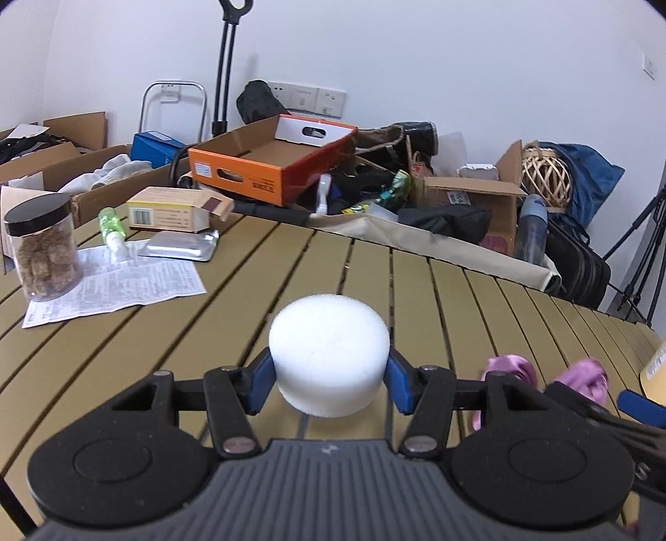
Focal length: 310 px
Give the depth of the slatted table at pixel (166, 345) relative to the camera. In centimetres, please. 23.1
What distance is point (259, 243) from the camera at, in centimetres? 42.0
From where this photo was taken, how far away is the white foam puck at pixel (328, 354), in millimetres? 124
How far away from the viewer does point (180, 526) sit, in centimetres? 3.4
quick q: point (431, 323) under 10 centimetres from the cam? no
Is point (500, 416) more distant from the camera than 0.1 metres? no
